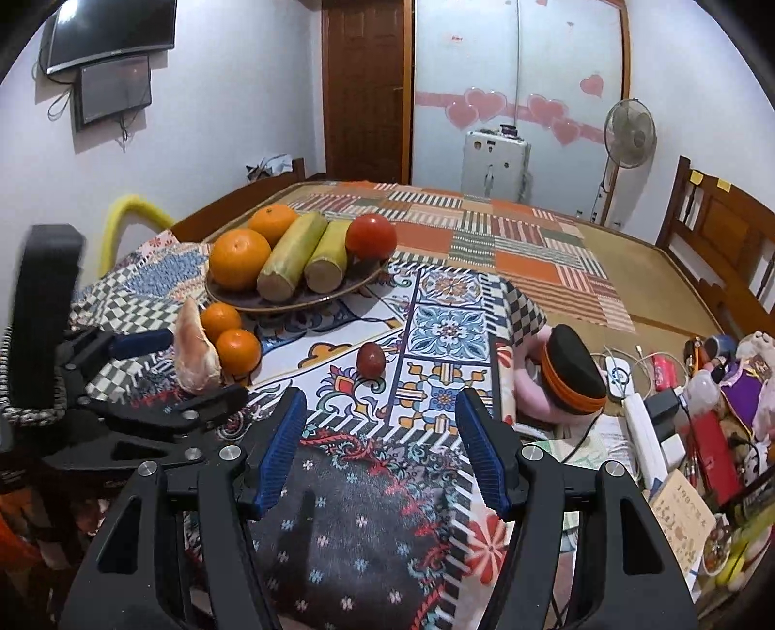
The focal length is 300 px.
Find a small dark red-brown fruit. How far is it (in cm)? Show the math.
Pixel: (369, 362)
Opposite edges: (371, 342), (371, 379)
Size in the image = 379 − 342 = 37 px
True size ≈ 2.6 cm
Distance = focal length × true size / size in the image = 300 × 2.6 / 37 = 21.1 cm
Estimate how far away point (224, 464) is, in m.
0.065
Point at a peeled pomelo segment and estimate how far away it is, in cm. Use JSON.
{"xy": [197, 364], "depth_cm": 16.2}
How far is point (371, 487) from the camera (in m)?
0.144
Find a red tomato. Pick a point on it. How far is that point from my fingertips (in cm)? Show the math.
Where the fingertips would meet: at (381, 404), depth ≈ 12.9 cm
Red tomato: at (372, 237), depth ≈ 26.0 cm
Forward = object depth − fingertip depth = 26.0 − 12.9 = 13.1 cm
Right of the fingertips ≈ -0.6 cm
Down from the fingertips ≈ -11.2 cm
Straight-line distance = √(forward² + right² + down²) = √(13.1² + (-0.6)² + (-11.2)²) = 17.2 cm
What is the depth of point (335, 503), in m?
0.136
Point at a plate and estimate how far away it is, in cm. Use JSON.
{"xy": [362, 272], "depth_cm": 27.9}
